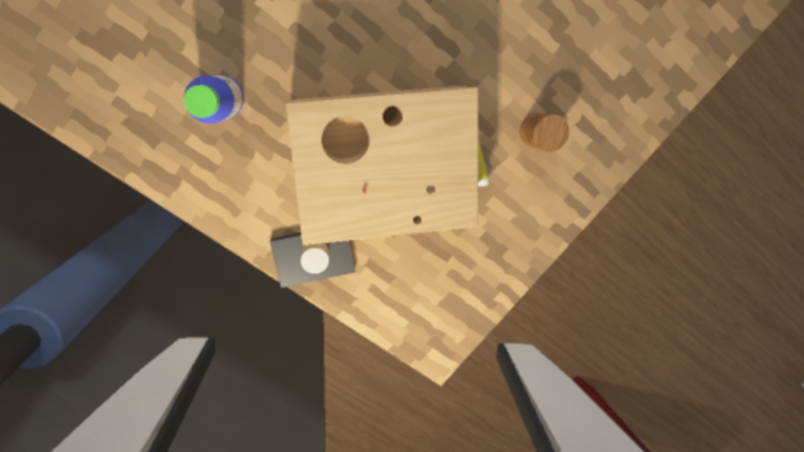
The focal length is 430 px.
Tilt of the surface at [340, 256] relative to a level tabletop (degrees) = 0
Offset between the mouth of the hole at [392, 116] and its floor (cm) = 4.2
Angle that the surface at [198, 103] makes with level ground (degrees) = 0
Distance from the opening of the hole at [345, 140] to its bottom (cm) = 3.0
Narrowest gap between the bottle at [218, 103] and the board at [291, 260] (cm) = 16.0
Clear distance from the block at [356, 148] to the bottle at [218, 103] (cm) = 5.4
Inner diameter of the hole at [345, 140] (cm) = 5.2
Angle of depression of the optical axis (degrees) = 68
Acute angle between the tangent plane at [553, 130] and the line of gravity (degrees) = 90
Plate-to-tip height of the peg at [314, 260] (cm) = 3.2
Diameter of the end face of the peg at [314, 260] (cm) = 3.3
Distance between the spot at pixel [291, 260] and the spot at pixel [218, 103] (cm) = 22.6
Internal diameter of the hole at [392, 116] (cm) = 2.2
